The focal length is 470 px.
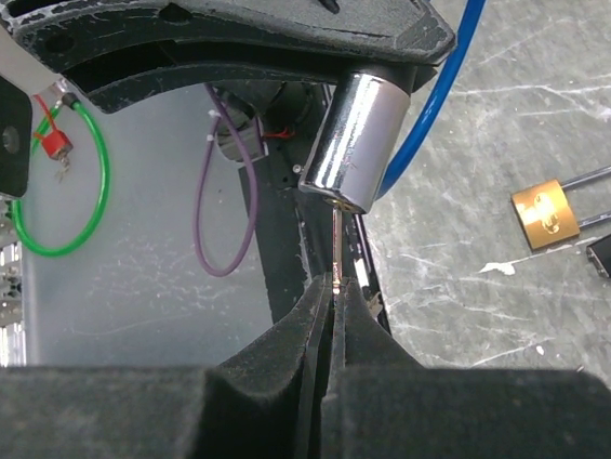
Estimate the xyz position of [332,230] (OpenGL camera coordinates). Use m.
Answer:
(0.031, -0.001, -0.520)

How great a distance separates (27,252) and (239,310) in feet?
1.218

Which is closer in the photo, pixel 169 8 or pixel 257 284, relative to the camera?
pixel 169 8

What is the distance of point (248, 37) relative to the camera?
145 millimetres

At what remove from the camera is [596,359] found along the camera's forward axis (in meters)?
0.390

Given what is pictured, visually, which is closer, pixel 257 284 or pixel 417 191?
pixel 417 191

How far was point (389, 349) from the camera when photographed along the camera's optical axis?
0.085 metres

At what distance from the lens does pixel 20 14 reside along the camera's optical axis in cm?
13.0

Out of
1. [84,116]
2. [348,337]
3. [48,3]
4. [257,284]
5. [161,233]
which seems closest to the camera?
[348,337]

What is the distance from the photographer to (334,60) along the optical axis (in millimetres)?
157

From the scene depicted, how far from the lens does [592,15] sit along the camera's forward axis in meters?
0.443

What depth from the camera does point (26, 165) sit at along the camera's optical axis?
0.187m

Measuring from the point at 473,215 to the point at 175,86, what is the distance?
355mm

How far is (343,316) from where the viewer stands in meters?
0.105

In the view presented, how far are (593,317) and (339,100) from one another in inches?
14.64

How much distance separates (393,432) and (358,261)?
0.476 meters

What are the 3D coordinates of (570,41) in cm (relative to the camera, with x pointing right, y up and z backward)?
(26.9, 19.1, -44.7)

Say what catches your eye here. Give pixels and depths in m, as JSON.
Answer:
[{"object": "brass padlock", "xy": [548, 214], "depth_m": 0.414}]
